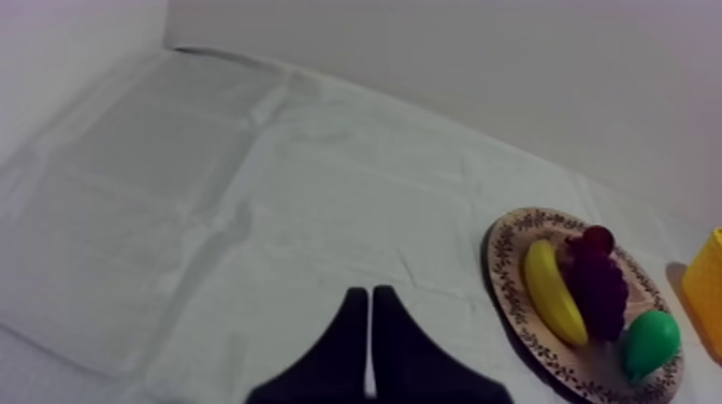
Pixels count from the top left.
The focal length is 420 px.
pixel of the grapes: (x=601, y=287)
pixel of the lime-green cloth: Not in this picture
